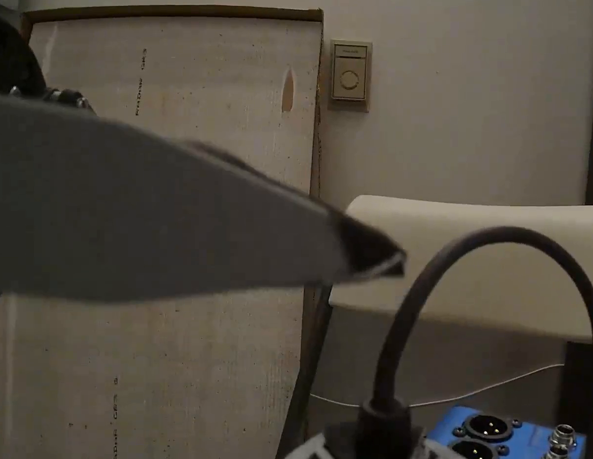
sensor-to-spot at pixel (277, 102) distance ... 932 millimeters
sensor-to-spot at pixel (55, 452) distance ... 873 millimeters
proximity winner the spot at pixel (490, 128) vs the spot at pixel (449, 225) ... the spot at pixel (449, 225)
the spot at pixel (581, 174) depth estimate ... 981 millimeters
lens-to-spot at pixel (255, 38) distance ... 957 millimeters
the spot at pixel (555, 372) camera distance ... 1011 millimeters
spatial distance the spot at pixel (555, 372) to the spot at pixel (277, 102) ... 862 millimeters
